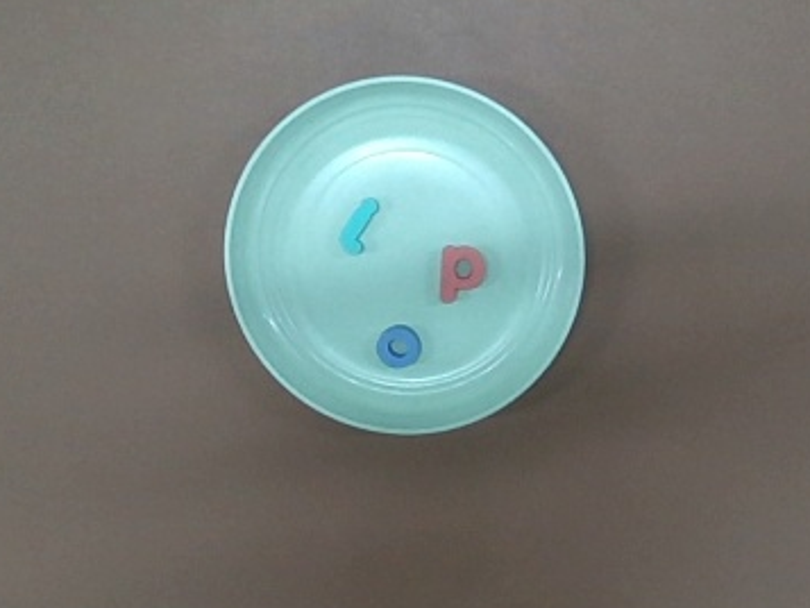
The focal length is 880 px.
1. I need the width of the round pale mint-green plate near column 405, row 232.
8 inches
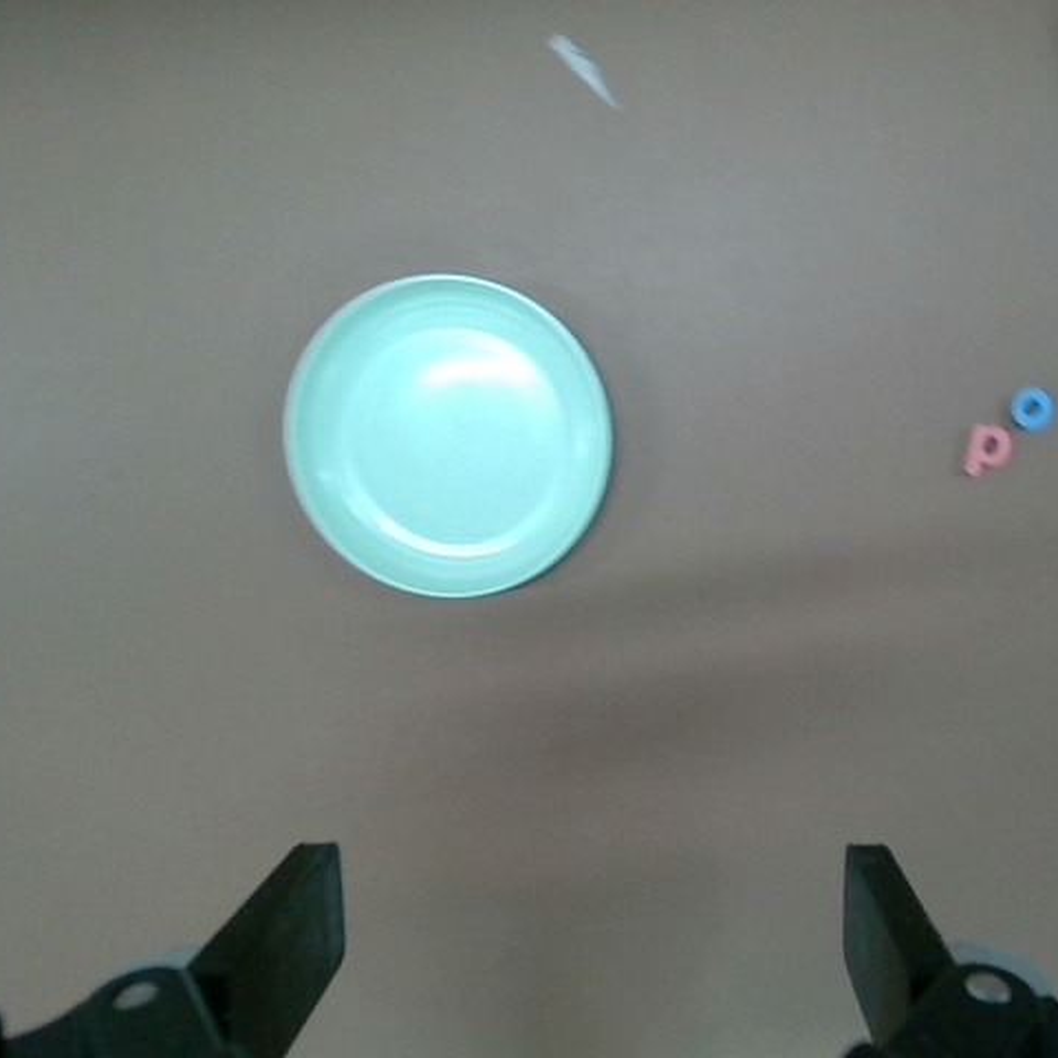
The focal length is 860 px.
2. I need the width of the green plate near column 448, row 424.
8 inches
